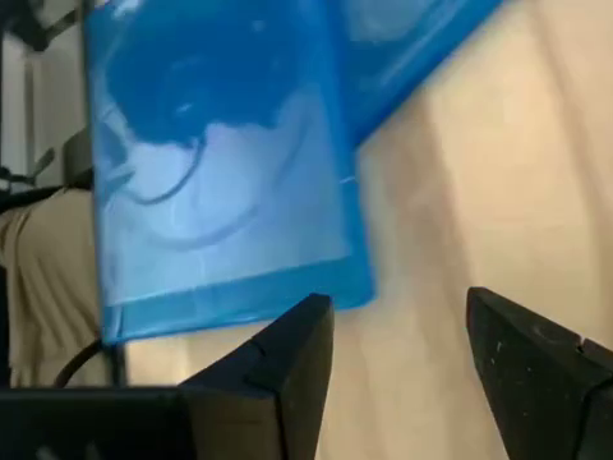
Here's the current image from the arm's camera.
What left-right shift would put the TCP in line with the blue case at pixel (x=219, y=166), in meters? Use signs: + is right.
Answer: -0.069
if the hand moves 0.12 metres straight ahead, does it still fall short of the blue case at pixel (x=219, y=166)
Return a boolean.
Answer: False
